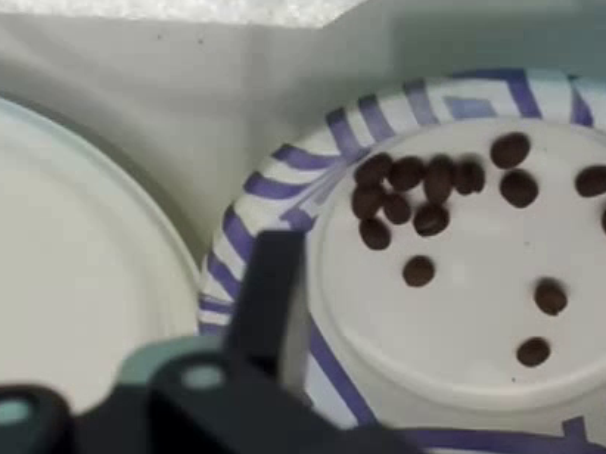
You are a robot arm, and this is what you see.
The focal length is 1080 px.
the depth at pixel 316,445?
Options: 9.8 centimeters | 19.1 centimeters | 5.0 centimeters | 37.4 centimeters
-> 9.8 centimeters
How far is pixel 410,260 from where the picture was taken?
Options: 8.5 centimeters | 15.8 centimeters | 29.4 centimeters
-> 29.4 centimeters
How much distance lies between pixel 410,260 and pixel 354,2, point to point?
Options: 7.5 centimeters | 1.0 centimeters | 1.9 centimeters | 3.8 centimeters
-> 7.5 centimeters
how far away is pixel 528,143 from the camera in this shot
Options: 12.3 centimeters | 59.7 centimeters | 27.1 centimeters | 131.3 centimeters
-> 27.1 centimeters
